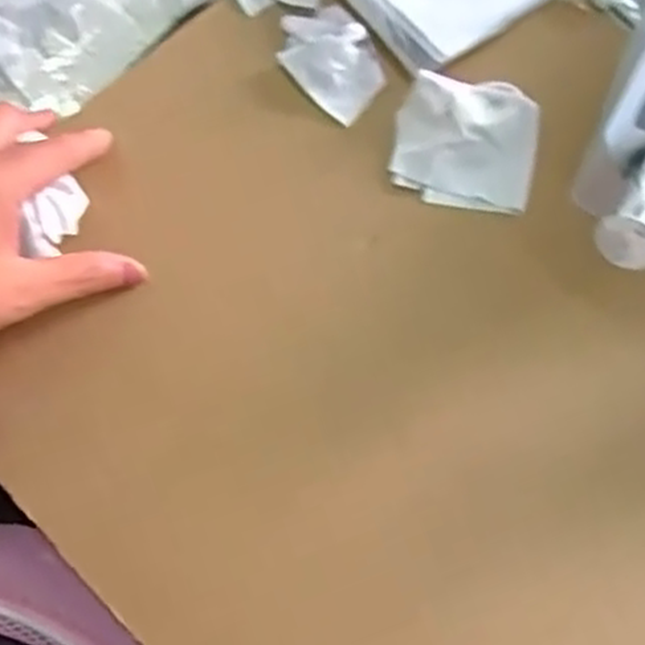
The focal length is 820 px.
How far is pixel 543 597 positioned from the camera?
379 millimetres

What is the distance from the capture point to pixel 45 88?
1.615ft

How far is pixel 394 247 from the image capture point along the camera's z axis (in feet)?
1.462

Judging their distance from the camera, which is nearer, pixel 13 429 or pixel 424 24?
pixel 13 429

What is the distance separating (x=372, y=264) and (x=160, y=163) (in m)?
0.124

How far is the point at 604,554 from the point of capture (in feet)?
1.247

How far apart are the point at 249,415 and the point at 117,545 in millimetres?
93

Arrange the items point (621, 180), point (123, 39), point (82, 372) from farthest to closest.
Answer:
point (123, 39) > point (82, 372) > point (621, 180)

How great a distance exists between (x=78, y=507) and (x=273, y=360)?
12.2 cm

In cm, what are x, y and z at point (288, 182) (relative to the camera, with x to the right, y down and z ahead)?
(-1.7, -7.4, 45.8)

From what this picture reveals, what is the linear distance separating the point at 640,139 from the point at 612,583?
21.0 cm

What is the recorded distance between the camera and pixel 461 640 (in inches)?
15.05

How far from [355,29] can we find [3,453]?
0.287m

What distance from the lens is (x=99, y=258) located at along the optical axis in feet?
1.382

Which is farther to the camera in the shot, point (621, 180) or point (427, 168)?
point (427, 168)

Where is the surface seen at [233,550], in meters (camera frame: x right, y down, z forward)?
(-0.046, 0.118, 0.417)

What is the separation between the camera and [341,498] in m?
0.417

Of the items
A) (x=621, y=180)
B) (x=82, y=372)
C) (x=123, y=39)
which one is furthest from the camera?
(x=123, y=39)

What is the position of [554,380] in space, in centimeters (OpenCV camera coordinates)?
(12.0, 3.0, 41.3)

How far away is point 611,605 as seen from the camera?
0.369m

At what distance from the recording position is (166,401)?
1.404ft

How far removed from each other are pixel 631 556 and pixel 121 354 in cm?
27.7
